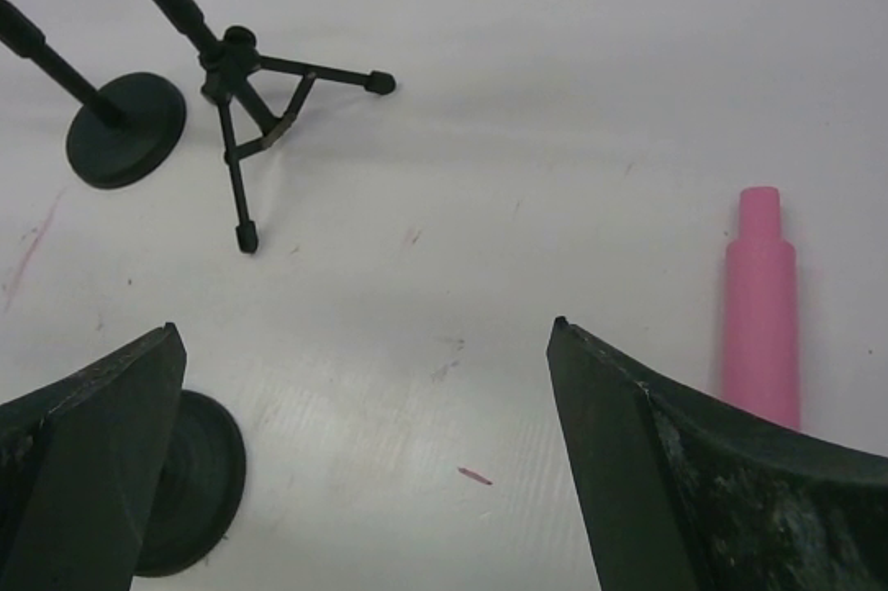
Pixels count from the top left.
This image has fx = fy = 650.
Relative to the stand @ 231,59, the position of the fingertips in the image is lower.
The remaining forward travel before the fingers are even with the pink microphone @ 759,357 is 0.075 m.
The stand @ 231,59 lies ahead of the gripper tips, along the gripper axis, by 0.272 m.
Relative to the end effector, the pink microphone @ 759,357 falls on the right.
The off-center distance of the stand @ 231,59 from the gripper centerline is 0.092 m left.
